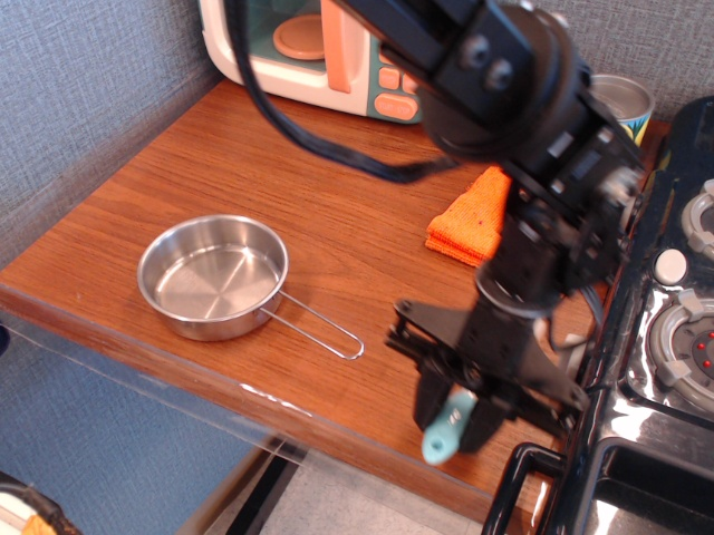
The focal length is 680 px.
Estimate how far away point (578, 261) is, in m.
0.270
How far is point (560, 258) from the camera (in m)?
0.278
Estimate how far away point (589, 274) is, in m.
0.285
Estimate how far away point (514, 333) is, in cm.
30.9
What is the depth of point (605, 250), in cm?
27.7
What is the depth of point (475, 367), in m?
0.327
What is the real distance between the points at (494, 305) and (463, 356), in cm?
4.4
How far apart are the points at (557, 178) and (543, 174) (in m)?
0.005
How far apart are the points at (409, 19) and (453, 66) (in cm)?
1.8
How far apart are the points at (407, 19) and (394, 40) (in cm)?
0.6
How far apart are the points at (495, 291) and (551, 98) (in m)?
0.123
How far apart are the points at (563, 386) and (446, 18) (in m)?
0.216
